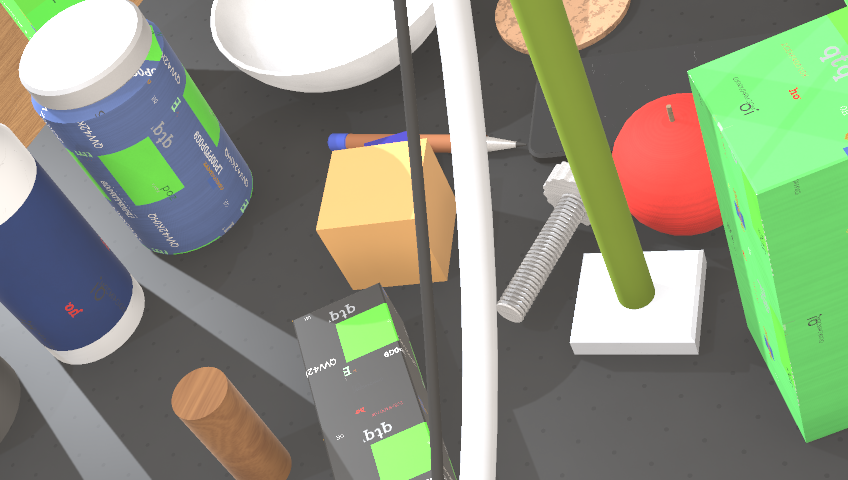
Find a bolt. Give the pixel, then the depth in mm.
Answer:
[545, 244], 667 mm

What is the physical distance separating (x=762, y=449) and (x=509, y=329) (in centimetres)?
14.8

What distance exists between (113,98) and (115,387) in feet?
0.550

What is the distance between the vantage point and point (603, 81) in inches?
29.51

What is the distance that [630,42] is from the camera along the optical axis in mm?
774

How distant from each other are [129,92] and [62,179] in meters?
0.201

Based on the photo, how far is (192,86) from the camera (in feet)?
2.416

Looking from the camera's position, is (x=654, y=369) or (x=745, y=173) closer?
(x=745, y=173)

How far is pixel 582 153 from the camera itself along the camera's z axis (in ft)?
1.805

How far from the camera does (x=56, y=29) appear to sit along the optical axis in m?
0.715

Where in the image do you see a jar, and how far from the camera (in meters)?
(136, 124), 0.700 meters

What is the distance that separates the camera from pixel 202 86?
0.880 m

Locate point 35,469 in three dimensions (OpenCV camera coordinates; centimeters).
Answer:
(-21.6, 12.8, 71.9)

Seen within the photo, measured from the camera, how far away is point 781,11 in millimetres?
750

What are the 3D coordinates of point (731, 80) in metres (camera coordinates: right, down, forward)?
(0.115, -0.060, 0.485)

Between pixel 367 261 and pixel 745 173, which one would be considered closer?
pixel 745 173

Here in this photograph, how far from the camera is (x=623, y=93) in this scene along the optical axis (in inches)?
29.09

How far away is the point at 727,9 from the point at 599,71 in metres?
0.086

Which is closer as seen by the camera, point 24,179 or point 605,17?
point 24,179
